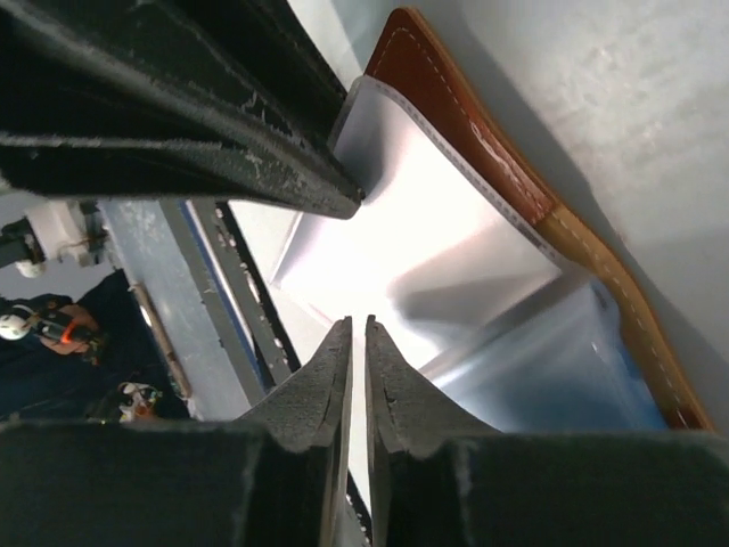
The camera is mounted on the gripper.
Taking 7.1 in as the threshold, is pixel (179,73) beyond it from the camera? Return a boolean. false
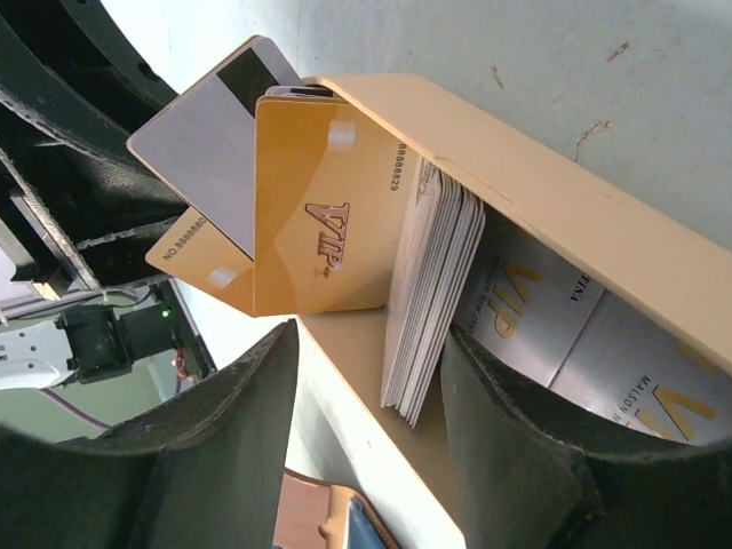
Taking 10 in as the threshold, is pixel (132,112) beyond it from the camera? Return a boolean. false
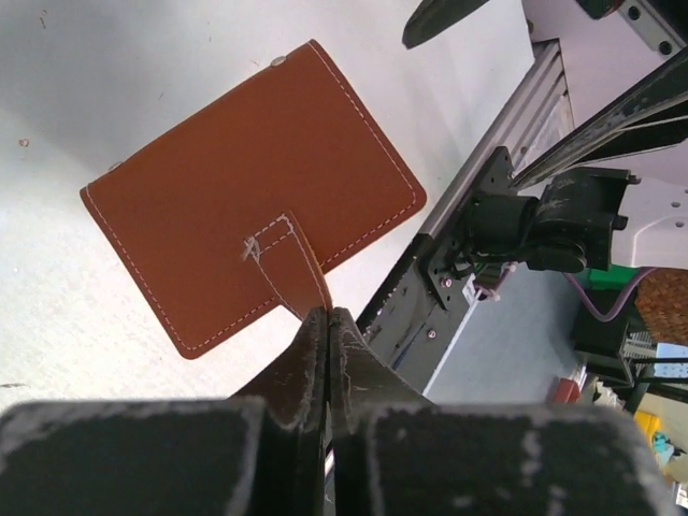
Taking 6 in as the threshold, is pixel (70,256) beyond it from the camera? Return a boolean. true
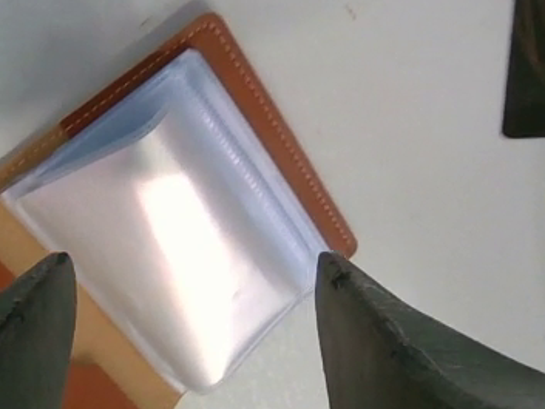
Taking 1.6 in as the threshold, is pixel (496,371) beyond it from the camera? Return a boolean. true
